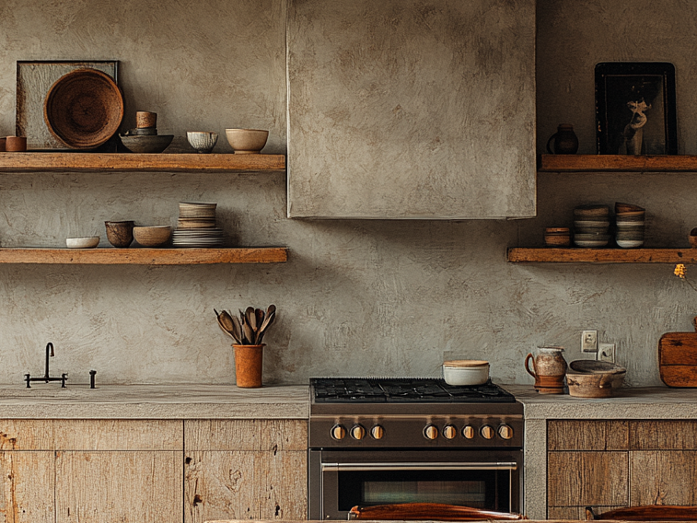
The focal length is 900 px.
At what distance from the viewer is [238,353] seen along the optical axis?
415 cm

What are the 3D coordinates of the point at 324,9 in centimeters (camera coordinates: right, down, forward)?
(-11, -110, 399)

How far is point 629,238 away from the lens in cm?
427

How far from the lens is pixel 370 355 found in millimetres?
4379

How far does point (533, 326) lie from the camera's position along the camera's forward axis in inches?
175

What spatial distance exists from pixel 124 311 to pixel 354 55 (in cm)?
162

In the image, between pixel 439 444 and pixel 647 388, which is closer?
pixel 439 444

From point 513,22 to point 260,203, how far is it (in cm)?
142

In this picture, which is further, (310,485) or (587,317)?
(587,317)

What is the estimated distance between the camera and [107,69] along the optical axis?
14.0ft

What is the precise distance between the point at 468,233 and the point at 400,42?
3.23 ft

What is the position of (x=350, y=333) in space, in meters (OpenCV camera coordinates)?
(0.01, 0.35, 4.37)

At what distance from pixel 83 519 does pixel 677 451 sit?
8.21ft

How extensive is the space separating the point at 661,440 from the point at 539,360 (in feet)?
2.00

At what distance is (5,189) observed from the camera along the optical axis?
14.0 ft

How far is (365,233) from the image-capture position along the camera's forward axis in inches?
173

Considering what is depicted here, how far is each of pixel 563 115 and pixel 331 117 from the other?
47.3 inches

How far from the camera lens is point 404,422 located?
12.2 ft

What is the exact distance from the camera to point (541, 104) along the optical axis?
4440 millimetres

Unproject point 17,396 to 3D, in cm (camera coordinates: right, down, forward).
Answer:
(-147, 60, 392)

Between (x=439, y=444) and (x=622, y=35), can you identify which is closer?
(x=439, y=444)
